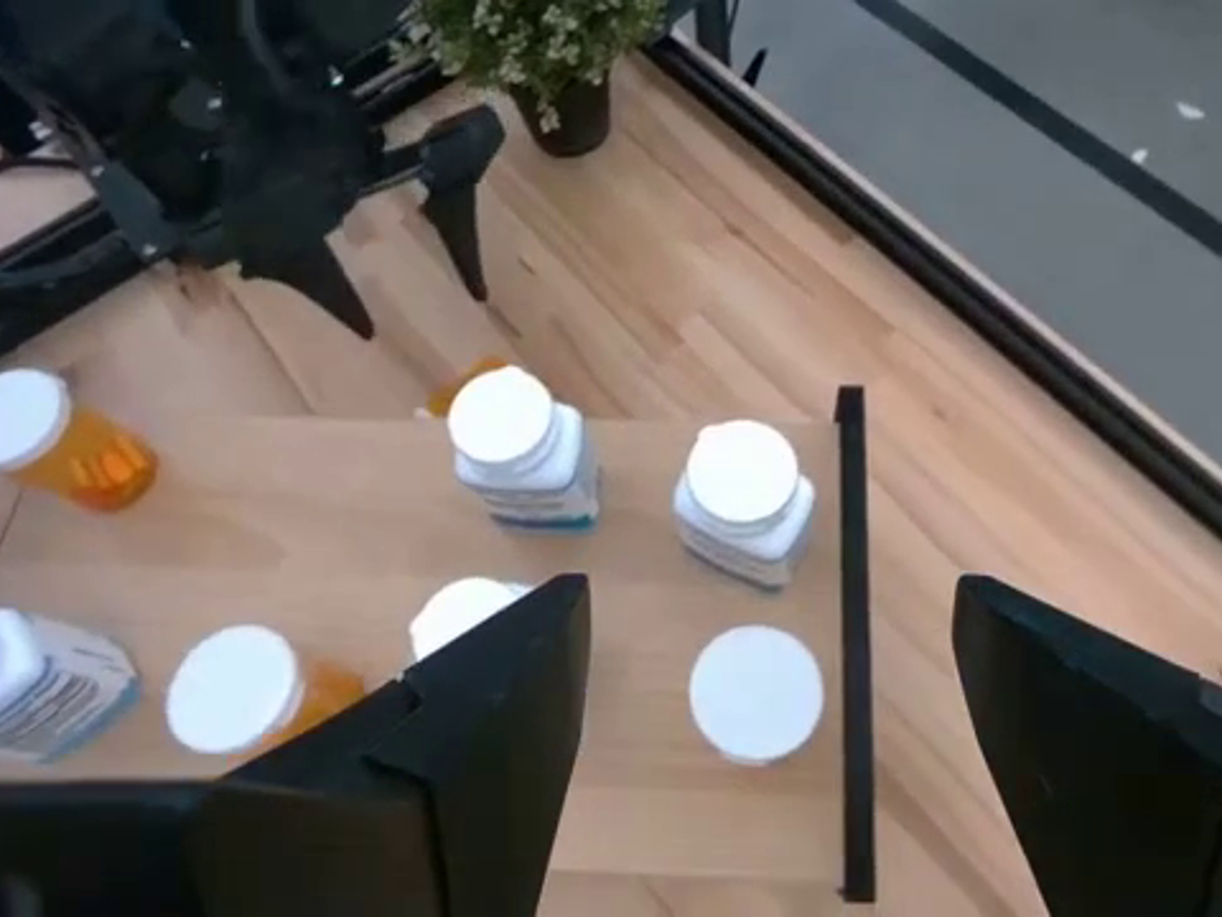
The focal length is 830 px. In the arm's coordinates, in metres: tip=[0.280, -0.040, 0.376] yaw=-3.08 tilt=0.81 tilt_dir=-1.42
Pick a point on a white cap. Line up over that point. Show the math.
White cap: pixel (757, 676)
Spot straight below the gripper: (789, 755)
Offset right in the picture ≈ -0.009 m
Offset up in the picture ≈ 0.026 m
Picture right, in the arm's axes = (cos(yaw), sin(yaw)) = (cos(-3.08), sin(-3.08)) = (-0.998, -0.062)
Picture up, in the arm's axes = (-sin(yaw), cos(yaw)) = (0.062, -0.998)
Move = offset right × picture right + offset up × picture up = -0.009 × (-0.998, -0.062) + 0.026 × (0.062, -0.998) = (0.011, -0.025) m
Target = tip + move = (0.280, -0.040) + (0.011, -0.025) = (0.291, -0.065) m
Distance to move = √(0.011² + (-0.025)²) = 0.027 m
Already lined up (within 0.02 m)? 0.027 ≥ 0.02, so no
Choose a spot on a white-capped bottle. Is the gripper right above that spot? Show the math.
White-capped bottle: pixel (525, 459)
Spot straight below the gripper: (789, 755)
Offset right in the picture ≈ -0.092 m
Offset up in the picture ≈ 0.102 m
Picture right, in the arm's axes = (cos(yaw), sin(yaw)) = (cos(-3.08), sin(-3.08)) = (-0.998, -0.062)
Picture up, in the arm's axes = (-sin(yaw), cos(yaw)) = (0.062, -0.998)
Move = offset right × picture right + offset up × picture up = -0.092 × (-0.998, -0.062) + 0.102 × (0.062, -0.998) = (0.098, -0.096) m
Target = tip + move = (0.280, -0.040) + (0.098, -0.096) = (0.378, -0.136) m
Distance to move = √(0.098² + (-0.096)²) = 0.137 m
Lined up (within 0.02 m)? 0.137 ≥ 0.02, so no
